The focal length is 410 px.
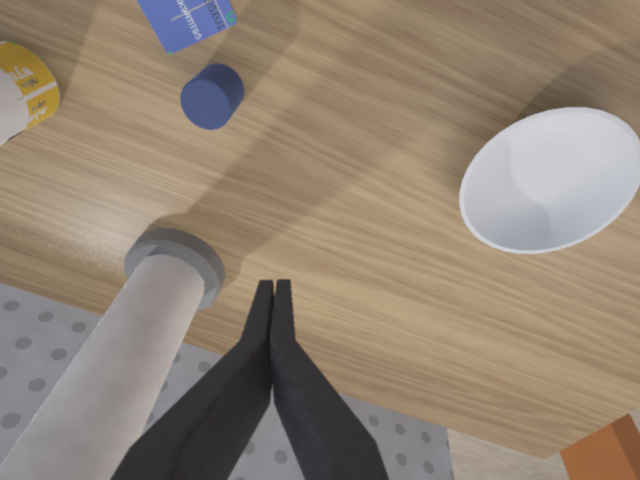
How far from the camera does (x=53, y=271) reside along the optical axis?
0.409 m

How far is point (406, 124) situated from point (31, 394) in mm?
605

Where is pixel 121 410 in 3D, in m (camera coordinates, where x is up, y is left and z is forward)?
(-0.104, 0.122, 0.247)

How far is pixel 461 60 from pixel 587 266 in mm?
206

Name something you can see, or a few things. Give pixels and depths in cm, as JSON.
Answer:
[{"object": "cylinder", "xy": [212, 96], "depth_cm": 24.6}, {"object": "bowl", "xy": [551, 180], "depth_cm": 29.1}]

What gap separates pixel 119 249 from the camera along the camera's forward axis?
1.250ft

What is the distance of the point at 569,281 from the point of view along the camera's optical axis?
350 mm

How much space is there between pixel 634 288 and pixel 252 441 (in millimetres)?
529

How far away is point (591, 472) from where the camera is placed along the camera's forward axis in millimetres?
1086

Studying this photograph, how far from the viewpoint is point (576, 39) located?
24.0cm

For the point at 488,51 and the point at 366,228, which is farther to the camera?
the point at 366,228

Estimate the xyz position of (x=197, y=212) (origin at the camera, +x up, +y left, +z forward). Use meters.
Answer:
(0.023, 0.104, 0.345)

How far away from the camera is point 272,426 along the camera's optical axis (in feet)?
2.122

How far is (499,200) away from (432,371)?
22.3 centimetres

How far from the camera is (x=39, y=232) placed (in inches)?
14.89

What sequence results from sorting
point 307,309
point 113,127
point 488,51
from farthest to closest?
point 307,309, point 113,127, point 488,51

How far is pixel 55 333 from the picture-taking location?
0.623m
